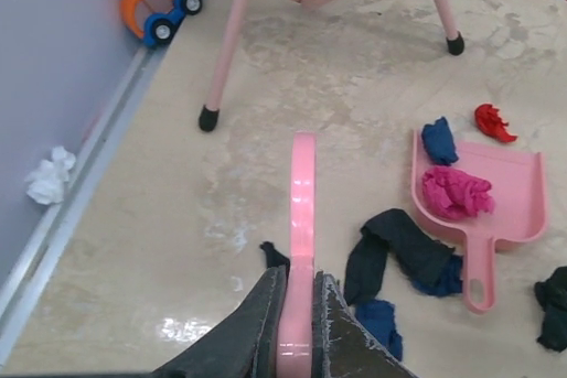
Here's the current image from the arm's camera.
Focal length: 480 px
> longest dimension the white wad
0.059 m
> What's nearer the camera in this picture, the pink brush or the white wad?
The pink brush
> Measure the width of the white wad from the image.
0.034 m
> how far is it the white wad located at [49, 176] to the pink brush located at [302, 203]
0.395 m
